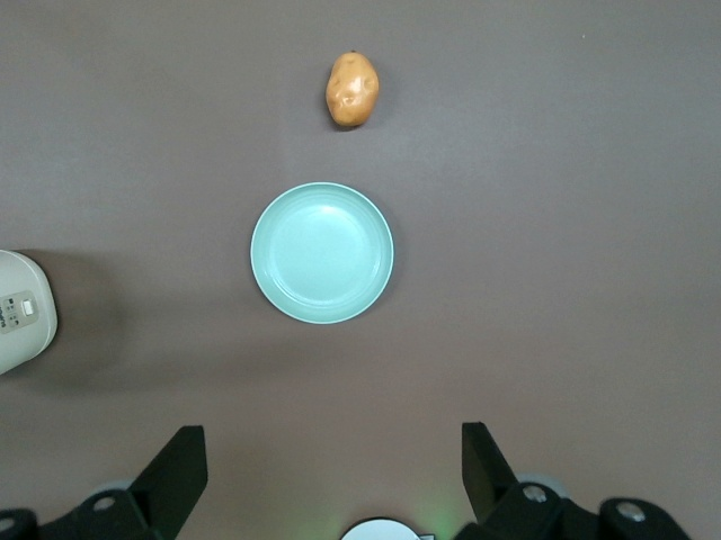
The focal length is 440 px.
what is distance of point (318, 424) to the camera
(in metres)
Depth: 0.666 metres.
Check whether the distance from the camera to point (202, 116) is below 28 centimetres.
No.
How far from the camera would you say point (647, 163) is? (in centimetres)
63.2 centimetres, roughly.
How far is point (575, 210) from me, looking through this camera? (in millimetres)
Estimated at 637 millimetres.
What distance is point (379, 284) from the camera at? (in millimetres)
618 millimetres.
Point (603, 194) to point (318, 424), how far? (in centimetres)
Close to 55.0 centimetres.
